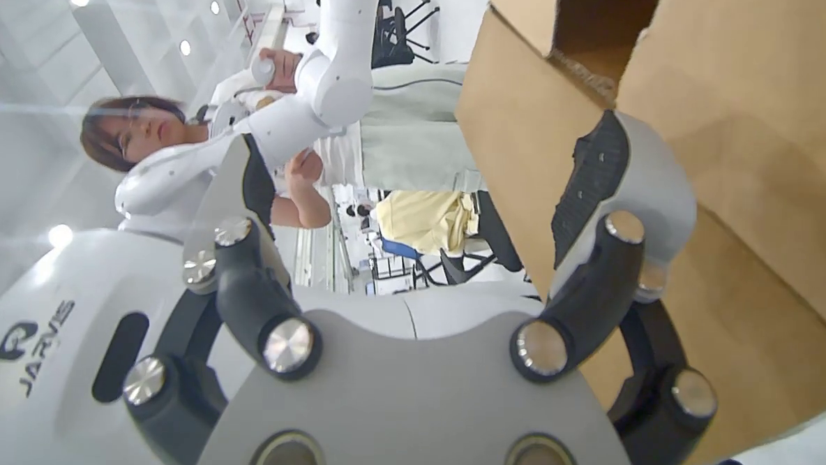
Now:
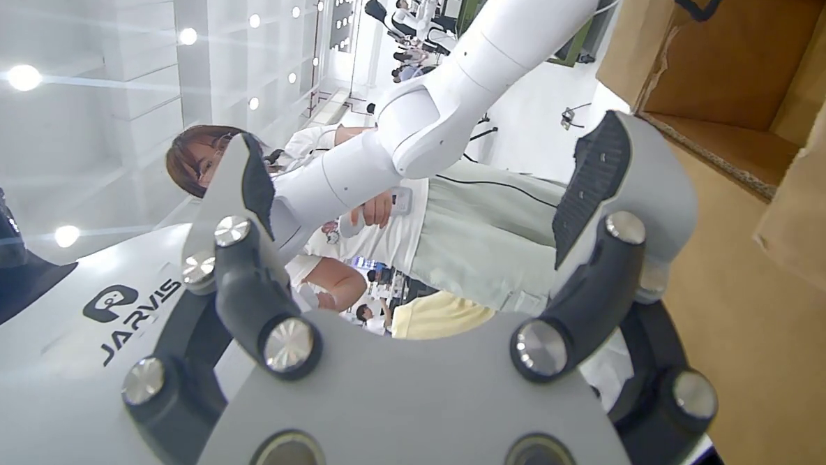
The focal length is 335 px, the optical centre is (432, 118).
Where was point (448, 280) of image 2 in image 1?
[400, 180]
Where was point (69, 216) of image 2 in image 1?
[53, 215]
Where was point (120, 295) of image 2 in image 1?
[23, 331]
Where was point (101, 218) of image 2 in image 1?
[85, 206]
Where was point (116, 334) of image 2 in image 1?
[28, 367]
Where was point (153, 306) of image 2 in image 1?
[53, 332]
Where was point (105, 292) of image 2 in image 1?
[11, 331]
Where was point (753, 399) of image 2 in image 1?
hidden
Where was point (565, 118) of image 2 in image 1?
out of view
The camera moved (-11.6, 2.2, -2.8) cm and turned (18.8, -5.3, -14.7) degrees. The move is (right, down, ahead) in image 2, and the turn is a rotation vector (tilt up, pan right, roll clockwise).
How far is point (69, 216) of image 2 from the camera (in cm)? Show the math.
In image 1: (53, 215)
Lens distortion: too large to triangulate
Depth by eye ~ 333.9 cm
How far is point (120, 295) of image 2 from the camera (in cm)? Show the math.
In image 1: (23, 331)
Lens distortion: too large to triangulate
Depth by eye ~ 23.4 cm
